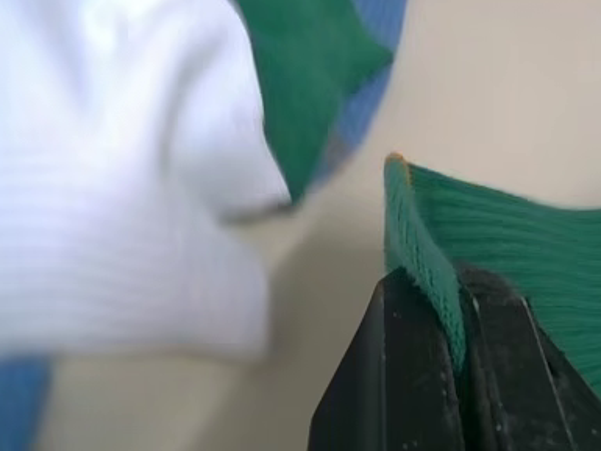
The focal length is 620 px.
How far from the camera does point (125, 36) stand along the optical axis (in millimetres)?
116

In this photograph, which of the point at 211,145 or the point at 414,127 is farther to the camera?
the point at 414,127

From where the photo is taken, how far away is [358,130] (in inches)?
6.48

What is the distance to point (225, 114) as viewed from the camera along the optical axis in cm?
12.1

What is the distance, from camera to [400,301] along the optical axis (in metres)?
0.07

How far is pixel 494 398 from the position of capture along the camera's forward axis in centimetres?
5.9

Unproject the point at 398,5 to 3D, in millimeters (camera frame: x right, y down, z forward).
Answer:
(32, -72, 197)

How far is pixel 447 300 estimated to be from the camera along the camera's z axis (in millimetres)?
71

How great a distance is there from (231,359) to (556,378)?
0.256 feet

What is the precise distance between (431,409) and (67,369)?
0.08 metres

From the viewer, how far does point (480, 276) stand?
0.07 metres

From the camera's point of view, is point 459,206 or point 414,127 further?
point 414,127

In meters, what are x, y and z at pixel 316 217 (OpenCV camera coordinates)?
(0.004, -0.002, 0.148)

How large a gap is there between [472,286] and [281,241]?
0.245ft

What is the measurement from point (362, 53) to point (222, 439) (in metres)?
0.11

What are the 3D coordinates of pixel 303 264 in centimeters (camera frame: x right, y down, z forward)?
(0.1, 0.9, 14.1)

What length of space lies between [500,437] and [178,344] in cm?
8.1

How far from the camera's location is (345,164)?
159mm

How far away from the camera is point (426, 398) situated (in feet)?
0.20
